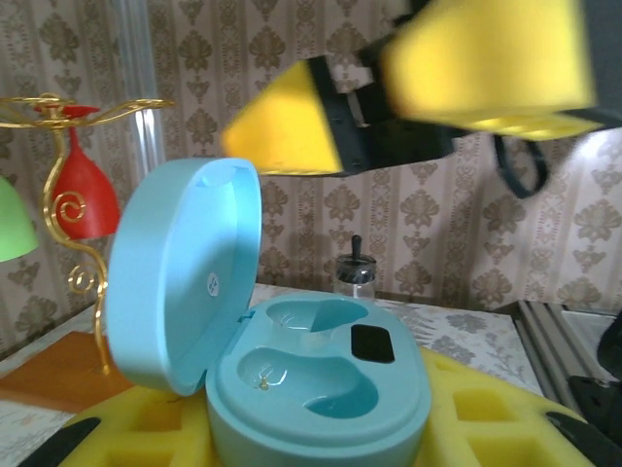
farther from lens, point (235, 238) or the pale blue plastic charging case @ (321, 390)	point (235, 238)
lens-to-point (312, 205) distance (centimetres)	73
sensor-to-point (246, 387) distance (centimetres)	6
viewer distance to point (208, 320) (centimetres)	8
